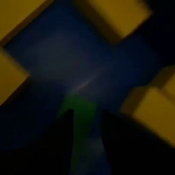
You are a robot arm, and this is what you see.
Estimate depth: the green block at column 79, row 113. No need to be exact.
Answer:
~0.14 m
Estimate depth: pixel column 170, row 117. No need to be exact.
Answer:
~0.12 m
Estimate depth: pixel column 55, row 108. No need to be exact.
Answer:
~0.14 m
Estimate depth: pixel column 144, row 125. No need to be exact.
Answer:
~0.12 m
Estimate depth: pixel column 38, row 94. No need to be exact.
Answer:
~0.14 m
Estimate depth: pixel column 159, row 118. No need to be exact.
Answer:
~0.12 m
